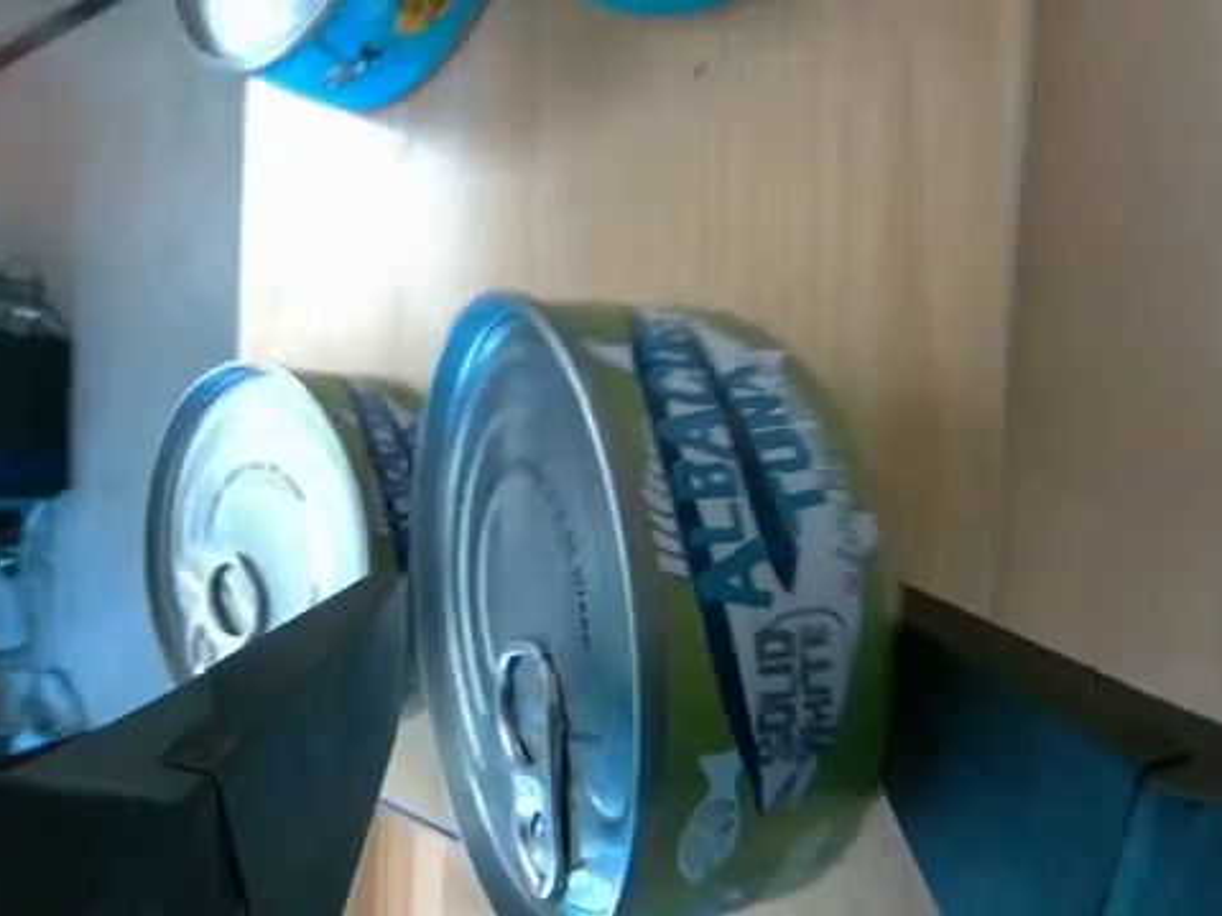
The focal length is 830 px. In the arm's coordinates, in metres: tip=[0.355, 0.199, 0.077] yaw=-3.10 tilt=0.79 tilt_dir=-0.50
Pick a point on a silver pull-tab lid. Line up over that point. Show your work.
Silver pull-tab lid: at (498, 613)
Where the gripper would land: (632, 611)
Gap right in the image ≈ -0.012 m
Gap up in the image ≈ 0.000 m
Image right, in the arm's axes = (cos(yaw), sin(yaw)) = (cos(-3.10), sin(-3.10)) = (-0.999, -0.042)
Image up, in the arm's axes = (-sin(yaw), cos(yaw)) = (0.042, -0.999)
Move = gap right · image right + gap up · image up = -0.012 · (-0.999, -0.042) + 0.000 · (0.042, -0.999) = (0.012, 0.001) m
New position = tip + move = (0.355, 0.199) + (0.012, 0.001) = (0.367, 0.200) m
Distance to move = √(0.012² + 0.001²) = 0.012 m
Lined up to begin with (within 0.02 m)? 0.012 < 0.02, so yes
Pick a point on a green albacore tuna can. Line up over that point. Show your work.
Green albacore tuna can: at (728, 511)
Where the gripper would land: (632, 611)
Gap right in the image ≈ 0.024 m
Gap up in the image ≈ 0.014 m
Image right, in the arm's axes = (cos(yaw), sin(yaw)) = (cos(-3.10), sin(-3.10)) = (-0.999, -0.042)
Image up, in the arm's axes = (-sin(yaw), cos(yaw)) = (0.042, -0.999)
Move = gap right · image right + gap up · image up = 0.024 · (-0.999, -0.042) + 0.014 · (0.042, -0.999) = (-0.023, -0.015) m
New position = tip + move = (0.355, 0.199) + (-0.023, -0.015) = (0.332, 0.184) m
Distance to move = √((-0.023)² + (-0.015)²) = 0.027 m
Lined up to begin with (within 0.02 m)? 0.027 ≥ 0.02, so no
